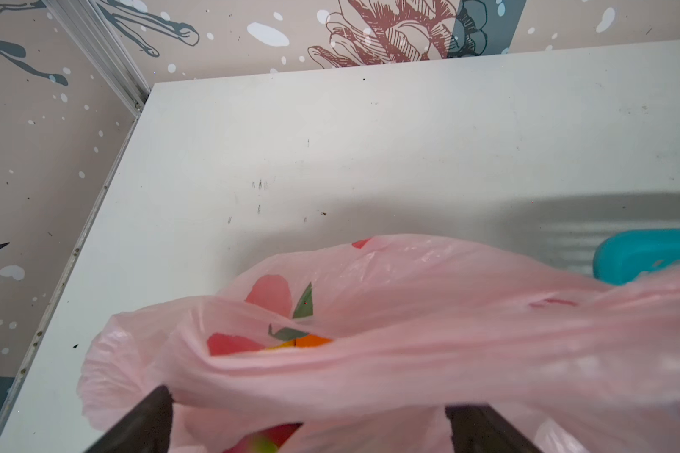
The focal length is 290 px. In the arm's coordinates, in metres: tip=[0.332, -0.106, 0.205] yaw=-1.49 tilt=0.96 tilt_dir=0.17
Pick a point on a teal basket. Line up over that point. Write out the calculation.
Teal basket: at (636, 253)
Spot straight below the gripper: (332, 399)
Error right in the image: about 0.206 m
Error up in the image: about 0.077 m
Image right, in the arm's axes = (cos(yaw), sin(yaw)) = (cos(-1.49), sin(-1.49)) = (0.081, -0.997)
Image up, in the arm's axes = (-sin(yaw), cos(yaw)) = (0.997, 0.081)
Move = error right * image right + error up * image up = 0.206 * (0.081, -0.997) + 0.077 * (0.997, 0.081) = (0.093, -0.199) m
New position = tip + move = (0.332, -0.106) + (0.093, -0.199) = (0.425, -0.305) m
Distance to move = sqrt(0.093^2 + (-0.199)^2) = 0.220 m
Lined up before moving (within 0.02 m)? 0.220 >= 0.02, so no
